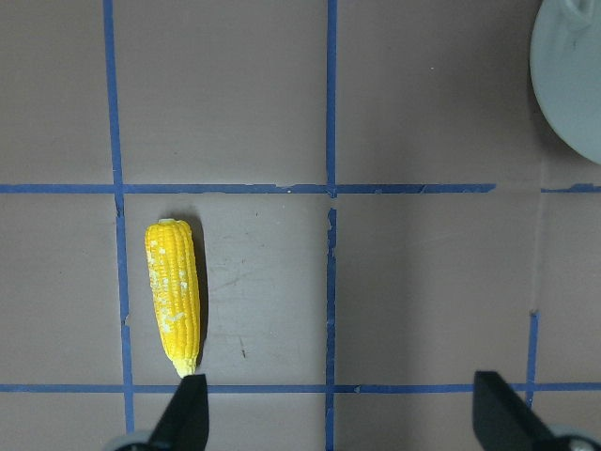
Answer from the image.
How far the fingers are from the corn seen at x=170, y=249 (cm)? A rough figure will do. 33 cm from the fingertips.
